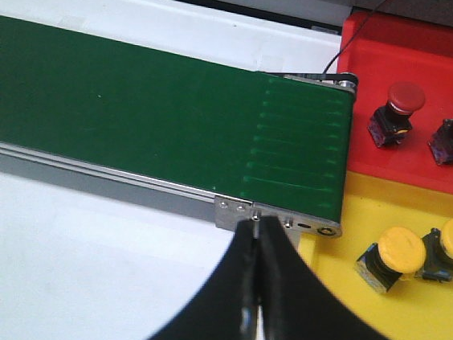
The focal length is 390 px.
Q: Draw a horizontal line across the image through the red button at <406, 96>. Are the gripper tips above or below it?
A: below
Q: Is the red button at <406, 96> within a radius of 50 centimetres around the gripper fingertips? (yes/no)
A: yes
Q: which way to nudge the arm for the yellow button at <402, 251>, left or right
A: right
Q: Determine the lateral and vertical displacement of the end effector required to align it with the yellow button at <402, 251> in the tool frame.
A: right by 11.4 centimetres, down by 12.3 centimetres
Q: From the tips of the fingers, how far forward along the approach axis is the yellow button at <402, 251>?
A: 17.0 centimetres
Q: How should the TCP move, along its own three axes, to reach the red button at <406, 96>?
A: right by 15.0 centimetres, down by 2.9 centimetres, forward by 30.1 centimetres
